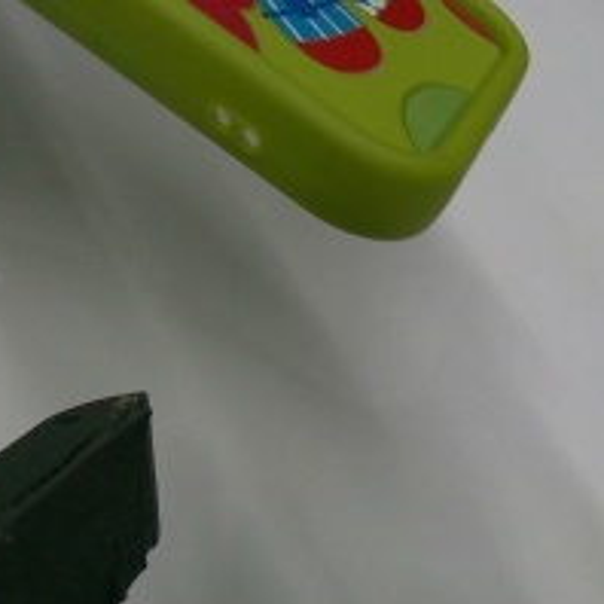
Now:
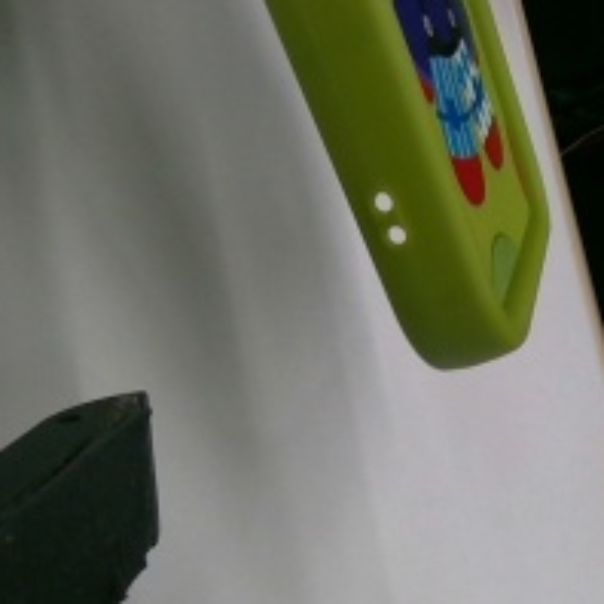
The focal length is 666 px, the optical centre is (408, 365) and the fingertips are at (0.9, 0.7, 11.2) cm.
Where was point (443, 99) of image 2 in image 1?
[277, 2]
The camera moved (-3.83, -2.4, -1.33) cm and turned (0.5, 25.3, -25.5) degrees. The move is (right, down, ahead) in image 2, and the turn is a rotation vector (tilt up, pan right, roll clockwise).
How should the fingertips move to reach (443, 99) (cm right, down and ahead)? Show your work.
In image 1: (277, 2)
Lens distortion: small
With the camera's turn undone = (277, 2) rotated by (-0.5, -25.3, 25.5) degrees = (145, -135)
Shift in x = 145 - 443 = -298 px
Pixels from centre = 145 - 408 = -263 px
Depth = (focal length * move right - pixels from centre * move ahead) / shift = (666 * (-3.83) - (-263) * (-1.33)) / (-298) = (-2550.78 - 349.79) / (-298) = -2900.57 / (-298) = 9.7 cm
Right of the camera = (x - centre x) * depth / focal length = (443 - 408) * 9.7 / 666 = 0.5 cm
Down from the camera = (y - centre y) * depth / focal length = (99 - 365) * 9.7 / 666 = -3.9 cm
Offset = (right, down, depth) - fingertips = (0.5, -3.9, 9.7) - (0.9, 0.7, 11.2) = (-0.4, -4.6, -1.5) cm
If I closed now, would that point be between the fingertips? no
